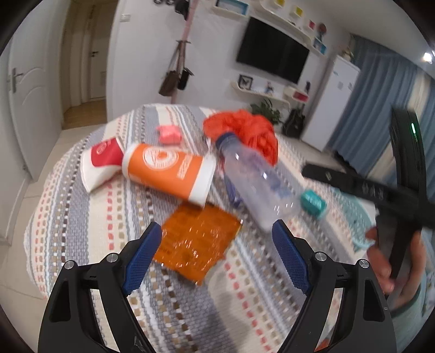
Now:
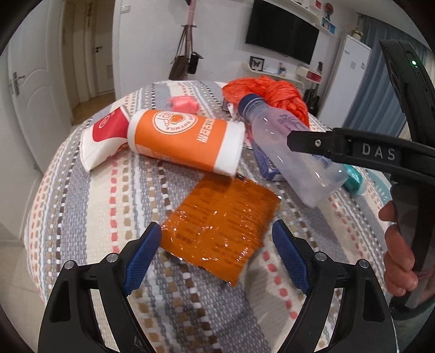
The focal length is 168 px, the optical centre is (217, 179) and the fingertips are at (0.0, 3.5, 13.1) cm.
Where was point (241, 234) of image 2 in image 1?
[208, 249]
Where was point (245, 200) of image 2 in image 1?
[213, 223]
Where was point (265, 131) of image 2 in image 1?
[235, 165]
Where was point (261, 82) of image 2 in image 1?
[238, 117]
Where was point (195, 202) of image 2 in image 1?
[173, 223]
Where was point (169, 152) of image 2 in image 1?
[155, 183]
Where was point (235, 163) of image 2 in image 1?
[205, 196]
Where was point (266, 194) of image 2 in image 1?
[231, 219]
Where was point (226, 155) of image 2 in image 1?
[199, 189]
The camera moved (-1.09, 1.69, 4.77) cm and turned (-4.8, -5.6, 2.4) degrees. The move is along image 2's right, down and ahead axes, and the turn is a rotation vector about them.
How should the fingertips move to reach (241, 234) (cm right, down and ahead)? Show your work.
In image 1: (208, 249)
Lens distortion: too large to triangulate
Estimated depth ≈ 13.0 cm
Right of the camera ≈ 1.9 cm
Down from the camera ≈ 4.5 cm
From the fingertips = (right, down, depth) - fingertips = (1.9, 4.5, 13.0) - (0.0, 3.5, 13.1) = (1.9, 1.0, -0.1) cm
Between the fingers? yes
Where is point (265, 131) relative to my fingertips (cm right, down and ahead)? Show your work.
In image 1: (235, 165)
Lens distortion: too large to triangulate
Estimated depth ≈ 18.2 cm
Right of the camera ≈ 5.4 cm
Down from the camera ≈ -5.6 cm
From the fingertips = (right, down, depth) - fingertips = (5.4, -5.6, 18.2) - (0.0, 3.5, 13.1) = (5.4, -9.1, 5.1) cm
Between the fingers? no
